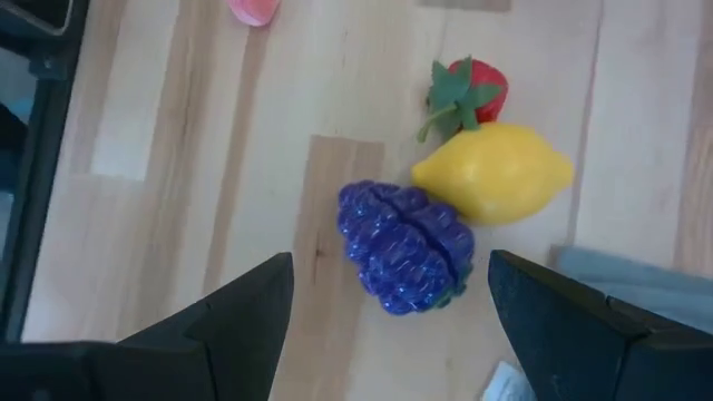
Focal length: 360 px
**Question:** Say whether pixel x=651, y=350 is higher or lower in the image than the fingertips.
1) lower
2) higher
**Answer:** 1) lower

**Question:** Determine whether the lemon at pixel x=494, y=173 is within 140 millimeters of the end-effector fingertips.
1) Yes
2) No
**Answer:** 1) Yes

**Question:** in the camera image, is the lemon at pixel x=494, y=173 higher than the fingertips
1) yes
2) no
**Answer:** 1) yes

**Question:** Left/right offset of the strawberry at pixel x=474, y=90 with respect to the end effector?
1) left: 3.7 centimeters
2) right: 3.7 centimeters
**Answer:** 2) right: 3.7 centimeters

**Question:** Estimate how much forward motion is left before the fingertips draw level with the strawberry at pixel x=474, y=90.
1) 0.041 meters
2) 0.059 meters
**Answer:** 2) 0.059 meters

